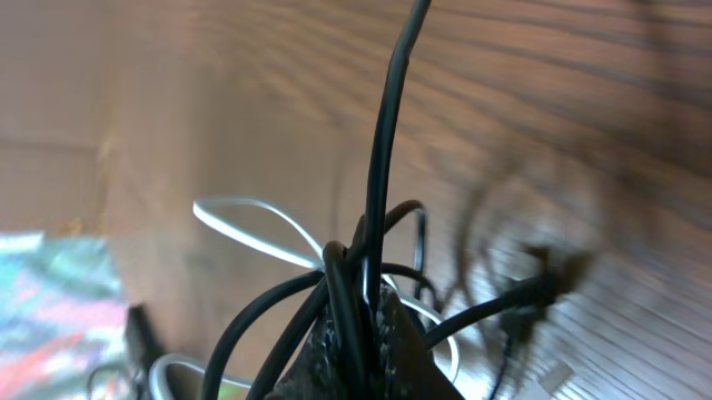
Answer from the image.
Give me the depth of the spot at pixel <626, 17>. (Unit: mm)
About 125 mm
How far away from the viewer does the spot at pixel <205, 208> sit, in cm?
About 38.9 cm
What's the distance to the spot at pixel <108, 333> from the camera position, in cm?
About 96.0 cm
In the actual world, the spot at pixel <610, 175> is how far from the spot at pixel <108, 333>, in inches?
About 46.5 in
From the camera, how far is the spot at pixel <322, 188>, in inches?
About 9.6 in
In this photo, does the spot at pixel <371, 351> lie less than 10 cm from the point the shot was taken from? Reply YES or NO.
YES
